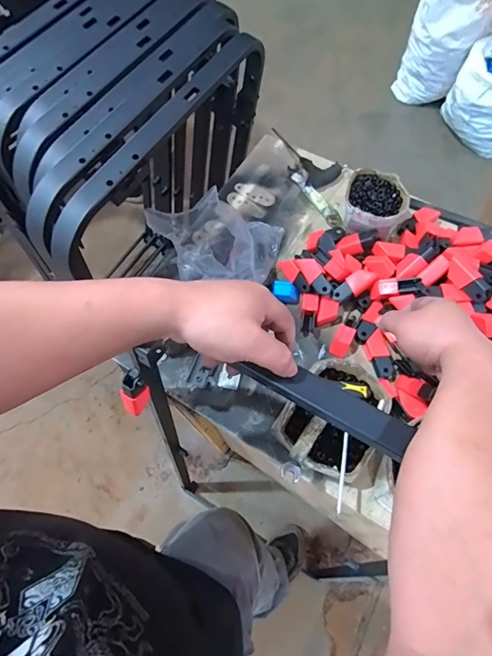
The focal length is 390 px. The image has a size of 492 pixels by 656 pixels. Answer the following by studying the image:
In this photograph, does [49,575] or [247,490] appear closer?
[49,575]

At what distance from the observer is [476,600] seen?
0.21m

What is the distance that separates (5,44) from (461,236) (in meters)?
0.84

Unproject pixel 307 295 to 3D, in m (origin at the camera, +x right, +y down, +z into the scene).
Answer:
(0.112, -0.059, 0.717)

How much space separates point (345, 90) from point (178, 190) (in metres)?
1.40

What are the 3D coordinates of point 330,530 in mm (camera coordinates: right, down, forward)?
(272, 653, 1266)

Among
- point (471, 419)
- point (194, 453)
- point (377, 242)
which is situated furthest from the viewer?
point (194, 453)

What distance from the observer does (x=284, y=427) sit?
0.57 m

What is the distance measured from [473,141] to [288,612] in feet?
7.38

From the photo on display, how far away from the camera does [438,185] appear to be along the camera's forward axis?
6.572 feet

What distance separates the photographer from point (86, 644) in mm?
262

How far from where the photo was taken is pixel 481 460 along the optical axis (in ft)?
0.85

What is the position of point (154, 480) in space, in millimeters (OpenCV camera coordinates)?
(-310, 516, 1328)

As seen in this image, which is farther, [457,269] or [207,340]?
[457,269]

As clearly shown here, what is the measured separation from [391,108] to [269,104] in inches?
25.69

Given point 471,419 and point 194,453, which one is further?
point 194,453

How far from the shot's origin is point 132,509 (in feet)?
4.24

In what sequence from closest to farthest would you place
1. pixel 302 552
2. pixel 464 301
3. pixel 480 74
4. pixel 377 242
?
pixel 464 301 < pixel 377 242 < pixel 302 552 < pixel 480 74

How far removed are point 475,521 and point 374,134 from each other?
224.4 cm

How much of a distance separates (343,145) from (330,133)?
9.5cm

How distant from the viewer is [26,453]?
137.8 cm

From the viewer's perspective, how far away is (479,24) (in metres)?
1.83

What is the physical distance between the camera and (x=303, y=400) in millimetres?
353
